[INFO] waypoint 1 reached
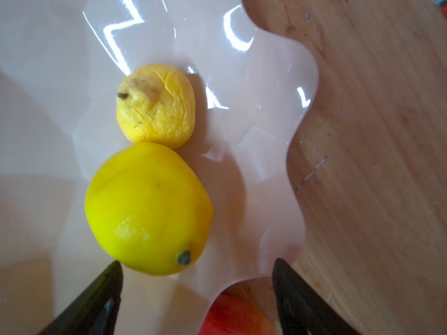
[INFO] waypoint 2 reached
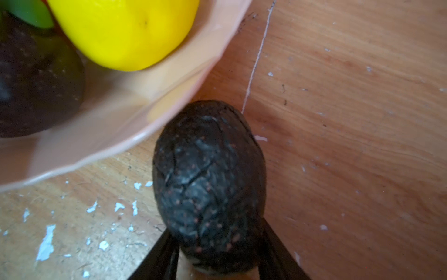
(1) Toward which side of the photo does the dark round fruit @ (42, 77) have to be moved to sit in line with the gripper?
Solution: right
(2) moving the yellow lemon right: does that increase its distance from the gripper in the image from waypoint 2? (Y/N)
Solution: N
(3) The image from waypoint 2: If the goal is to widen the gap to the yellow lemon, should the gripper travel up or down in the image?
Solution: down
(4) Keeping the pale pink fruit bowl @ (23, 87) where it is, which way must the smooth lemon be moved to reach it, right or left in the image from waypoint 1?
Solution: left
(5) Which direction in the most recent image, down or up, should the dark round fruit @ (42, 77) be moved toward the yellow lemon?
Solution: up
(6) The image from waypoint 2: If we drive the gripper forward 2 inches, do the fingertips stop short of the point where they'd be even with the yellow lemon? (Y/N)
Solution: N
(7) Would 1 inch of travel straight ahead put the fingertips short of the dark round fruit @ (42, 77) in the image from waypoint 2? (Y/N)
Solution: N
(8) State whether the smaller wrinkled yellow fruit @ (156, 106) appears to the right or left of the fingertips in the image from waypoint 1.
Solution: left
